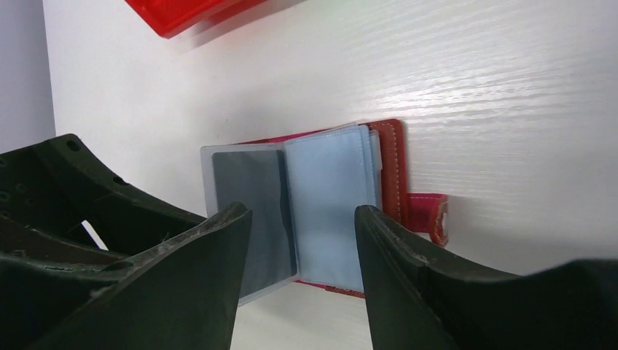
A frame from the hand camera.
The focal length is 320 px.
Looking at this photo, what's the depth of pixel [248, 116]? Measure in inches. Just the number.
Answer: 9.6
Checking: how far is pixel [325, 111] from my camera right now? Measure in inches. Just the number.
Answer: 7.9
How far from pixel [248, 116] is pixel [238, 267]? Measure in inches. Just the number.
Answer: 5.7
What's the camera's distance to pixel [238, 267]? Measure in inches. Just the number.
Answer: 5.0
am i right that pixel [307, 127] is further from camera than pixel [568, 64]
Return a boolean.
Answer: true
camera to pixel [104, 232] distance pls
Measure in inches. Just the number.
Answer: 7.1
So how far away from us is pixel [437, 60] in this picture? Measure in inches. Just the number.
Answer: 6.2
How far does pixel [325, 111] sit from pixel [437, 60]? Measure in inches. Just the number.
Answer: 2.8
